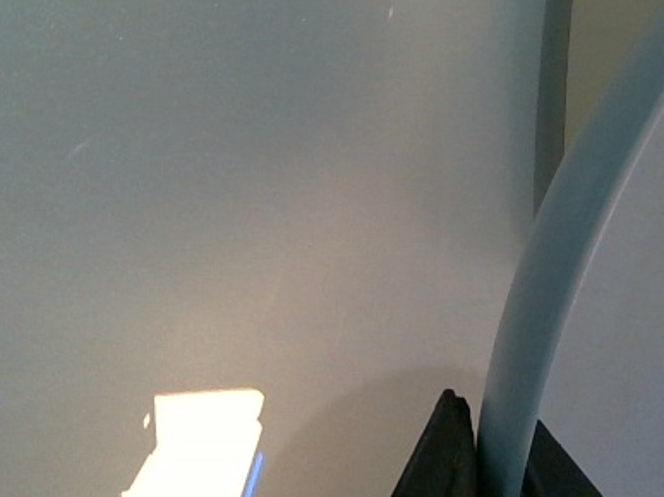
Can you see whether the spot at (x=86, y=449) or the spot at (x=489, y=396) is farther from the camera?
The spot at (x=86, y=449).
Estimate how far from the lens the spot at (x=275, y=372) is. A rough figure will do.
34 cm.
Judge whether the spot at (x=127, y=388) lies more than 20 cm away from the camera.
Yes.
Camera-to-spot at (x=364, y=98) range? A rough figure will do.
35 cm.
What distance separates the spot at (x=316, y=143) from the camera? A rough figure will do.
34 cm.
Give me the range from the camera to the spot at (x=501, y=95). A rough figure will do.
39 cm.
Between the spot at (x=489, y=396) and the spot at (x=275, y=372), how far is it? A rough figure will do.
26 cm.
